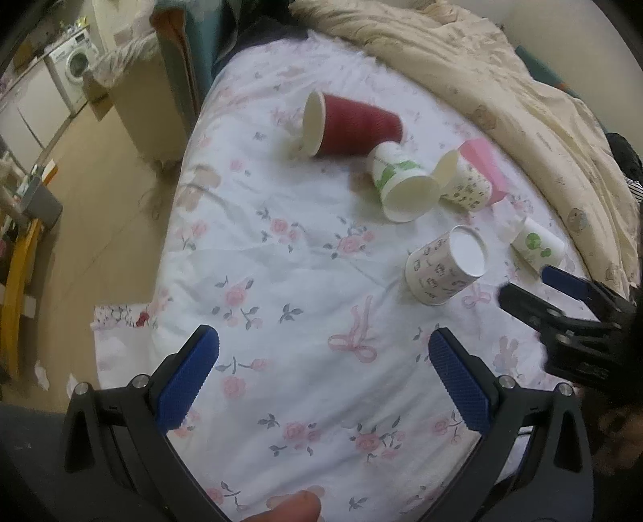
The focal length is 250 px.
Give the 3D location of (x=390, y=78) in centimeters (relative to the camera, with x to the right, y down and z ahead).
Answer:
(15.5, -40.9, 43.9)

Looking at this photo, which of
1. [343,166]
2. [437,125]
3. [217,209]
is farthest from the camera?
[437,125]

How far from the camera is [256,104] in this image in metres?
0.319

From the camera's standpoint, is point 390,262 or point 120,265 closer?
point 390,262

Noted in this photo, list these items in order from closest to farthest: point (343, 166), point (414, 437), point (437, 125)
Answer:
point (414, 437) → point (343, 166) → point (437, 125)

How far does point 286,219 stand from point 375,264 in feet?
0.346

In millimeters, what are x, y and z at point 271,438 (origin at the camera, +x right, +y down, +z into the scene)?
(-43, 150, 163)

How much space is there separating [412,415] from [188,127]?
600 mm

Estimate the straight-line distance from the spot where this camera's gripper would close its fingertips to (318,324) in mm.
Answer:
94

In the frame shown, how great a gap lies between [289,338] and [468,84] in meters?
0.587

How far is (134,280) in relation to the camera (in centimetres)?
67.1

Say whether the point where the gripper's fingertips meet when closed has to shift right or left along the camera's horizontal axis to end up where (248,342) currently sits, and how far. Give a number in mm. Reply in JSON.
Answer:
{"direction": "left", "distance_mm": 65}

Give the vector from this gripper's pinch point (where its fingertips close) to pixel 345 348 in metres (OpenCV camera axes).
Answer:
(0.020, 0.048, 0.083)

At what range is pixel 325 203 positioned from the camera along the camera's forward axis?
278 millimetres

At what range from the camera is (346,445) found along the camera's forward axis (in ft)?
0.568

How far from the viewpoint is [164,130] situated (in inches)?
23.06

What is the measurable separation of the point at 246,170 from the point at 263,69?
0.917 ft

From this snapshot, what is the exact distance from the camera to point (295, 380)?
193 mm

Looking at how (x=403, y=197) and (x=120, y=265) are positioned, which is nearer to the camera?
(x=403, y=197)

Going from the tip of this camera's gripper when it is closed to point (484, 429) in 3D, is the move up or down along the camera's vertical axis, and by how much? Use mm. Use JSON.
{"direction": "down", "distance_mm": 20}

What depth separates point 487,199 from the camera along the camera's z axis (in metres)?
0.270

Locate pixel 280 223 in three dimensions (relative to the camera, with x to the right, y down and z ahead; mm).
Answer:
(-45, -37, 258)

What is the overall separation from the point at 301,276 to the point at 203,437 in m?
0.178

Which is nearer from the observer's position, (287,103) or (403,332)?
(403,332)

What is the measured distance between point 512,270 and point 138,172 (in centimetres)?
129.2

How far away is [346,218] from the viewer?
10.75 inches

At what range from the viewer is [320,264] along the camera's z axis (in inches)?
9.72
